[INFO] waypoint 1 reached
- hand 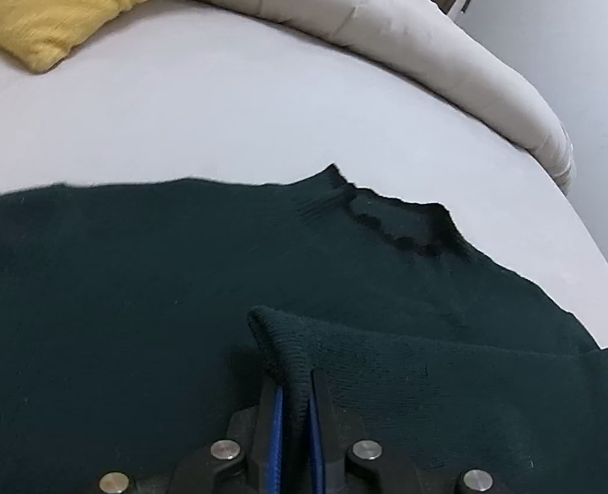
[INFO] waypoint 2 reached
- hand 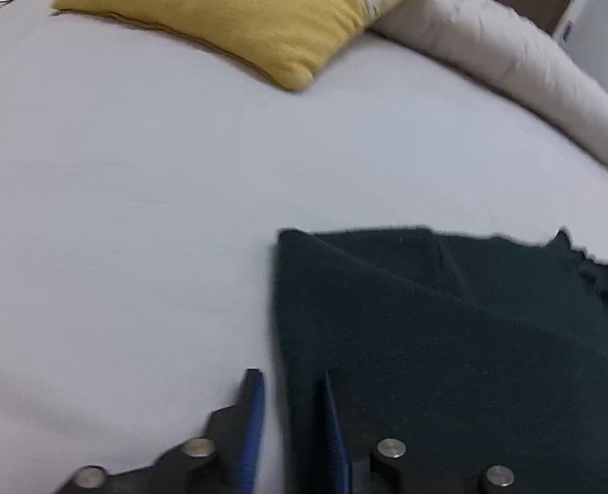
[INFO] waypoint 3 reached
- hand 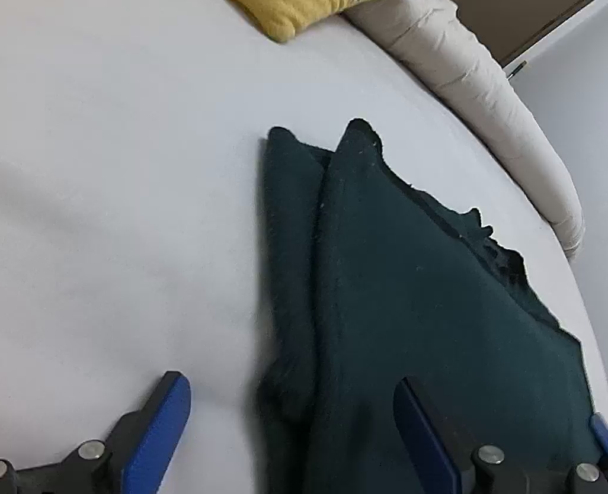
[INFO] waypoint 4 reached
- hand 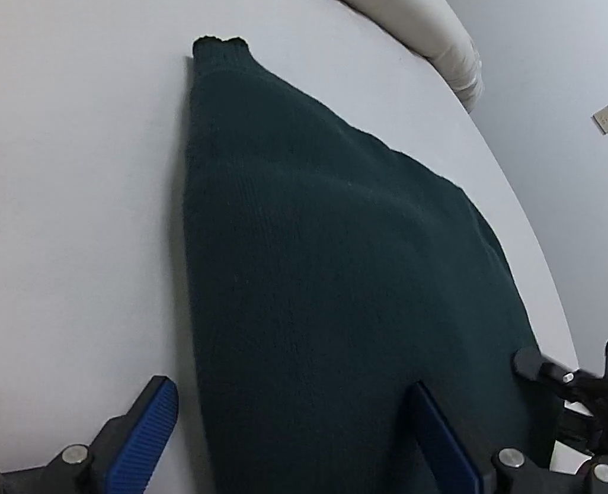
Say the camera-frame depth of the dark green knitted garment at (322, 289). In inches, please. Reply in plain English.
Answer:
4.7 inches or so.
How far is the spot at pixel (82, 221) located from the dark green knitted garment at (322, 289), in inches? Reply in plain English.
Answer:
3.5 inches or so.
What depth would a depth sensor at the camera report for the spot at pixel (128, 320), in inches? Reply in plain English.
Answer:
That's 4.3 inches.
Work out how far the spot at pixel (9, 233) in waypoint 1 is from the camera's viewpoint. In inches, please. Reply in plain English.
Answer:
It's about 5.0 inches away.
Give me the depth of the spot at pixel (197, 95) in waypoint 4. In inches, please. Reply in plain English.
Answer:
That's 6.4 inches.
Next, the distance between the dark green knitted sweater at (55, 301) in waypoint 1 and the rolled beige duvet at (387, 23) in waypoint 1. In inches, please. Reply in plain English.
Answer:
It's about 22.9 inches.
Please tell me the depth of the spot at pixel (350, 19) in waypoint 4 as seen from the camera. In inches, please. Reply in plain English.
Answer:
About 18.4 inches.
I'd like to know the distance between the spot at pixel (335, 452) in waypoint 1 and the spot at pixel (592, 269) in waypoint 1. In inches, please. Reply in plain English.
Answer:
I get 22.4 inches.
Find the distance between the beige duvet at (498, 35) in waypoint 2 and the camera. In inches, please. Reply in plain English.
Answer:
Maybe 18.3 inches.
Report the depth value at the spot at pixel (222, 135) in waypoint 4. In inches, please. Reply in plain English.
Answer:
The spot at pixel (222, 135) in waypoint 4 sits about 5.6 inches away.
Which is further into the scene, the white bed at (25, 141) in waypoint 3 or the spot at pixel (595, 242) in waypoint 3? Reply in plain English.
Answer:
The spot at pixel (595, 242) in waypoint 3 is the farther one.
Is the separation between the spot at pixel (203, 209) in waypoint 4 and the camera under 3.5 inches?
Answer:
No.
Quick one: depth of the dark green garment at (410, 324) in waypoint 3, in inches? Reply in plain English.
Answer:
Around 6.5 inches.
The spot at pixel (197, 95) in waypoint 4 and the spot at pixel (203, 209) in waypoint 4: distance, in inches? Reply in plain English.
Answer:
approx 2.9 inches
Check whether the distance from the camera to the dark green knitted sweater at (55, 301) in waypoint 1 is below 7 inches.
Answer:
Yes.
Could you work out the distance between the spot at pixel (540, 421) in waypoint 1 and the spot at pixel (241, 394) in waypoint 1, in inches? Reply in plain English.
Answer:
approx 7.8 inches
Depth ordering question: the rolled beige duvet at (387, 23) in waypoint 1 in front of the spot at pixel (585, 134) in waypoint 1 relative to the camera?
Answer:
Yes.
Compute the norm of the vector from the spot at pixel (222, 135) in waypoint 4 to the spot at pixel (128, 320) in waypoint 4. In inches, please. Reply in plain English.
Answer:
About 3.2 inches apart.
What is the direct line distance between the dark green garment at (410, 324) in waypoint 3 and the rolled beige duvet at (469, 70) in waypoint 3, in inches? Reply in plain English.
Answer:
Approximately 24.6 inches.
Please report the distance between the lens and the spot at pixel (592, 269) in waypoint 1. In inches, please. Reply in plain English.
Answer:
About 17.0 inches.
